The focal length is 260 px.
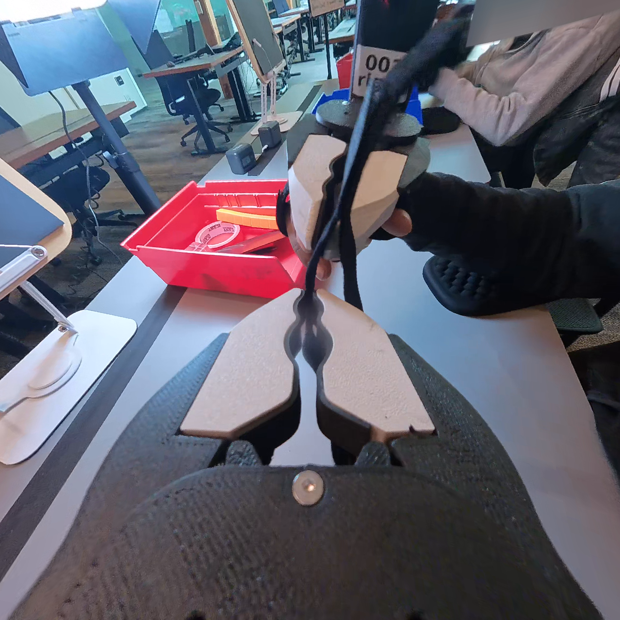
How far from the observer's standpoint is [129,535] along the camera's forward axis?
43mm

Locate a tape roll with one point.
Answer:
(218, 234)

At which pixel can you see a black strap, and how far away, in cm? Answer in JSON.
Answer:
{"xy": [363, 137], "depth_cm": 10.4}

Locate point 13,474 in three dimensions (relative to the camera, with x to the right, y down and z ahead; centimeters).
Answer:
(-36.0, 20.0, 31.6)

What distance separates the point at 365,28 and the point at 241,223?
0.422 meters

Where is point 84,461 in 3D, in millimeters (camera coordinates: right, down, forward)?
(-272, 182, 313)

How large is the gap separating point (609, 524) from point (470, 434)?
0.969ft

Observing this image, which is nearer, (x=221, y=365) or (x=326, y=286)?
(x=221, y=365)

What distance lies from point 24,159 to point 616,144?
7.166 feet

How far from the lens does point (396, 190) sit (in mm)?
139

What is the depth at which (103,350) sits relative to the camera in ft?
1.365

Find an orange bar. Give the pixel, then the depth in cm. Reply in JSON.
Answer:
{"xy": [246, 218], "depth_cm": 52.7}

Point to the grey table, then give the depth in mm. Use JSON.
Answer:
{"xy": [470, 386], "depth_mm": 300}

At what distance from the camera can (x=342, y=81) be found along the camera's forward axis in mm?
1098

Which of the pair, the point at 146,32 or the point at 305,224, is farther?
the point at 146,32

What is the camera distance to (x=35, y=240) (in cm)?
33.2

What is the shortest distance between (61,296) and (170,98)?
2.535m

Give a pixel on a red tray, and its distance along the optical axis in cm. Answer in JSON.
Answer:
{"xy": [214, 268], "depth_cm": 39.6}

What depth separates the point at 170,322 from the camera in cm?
43.8

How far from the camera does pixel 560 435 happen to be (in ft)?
0.843

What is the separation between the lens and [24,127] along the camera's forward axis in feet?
5.486
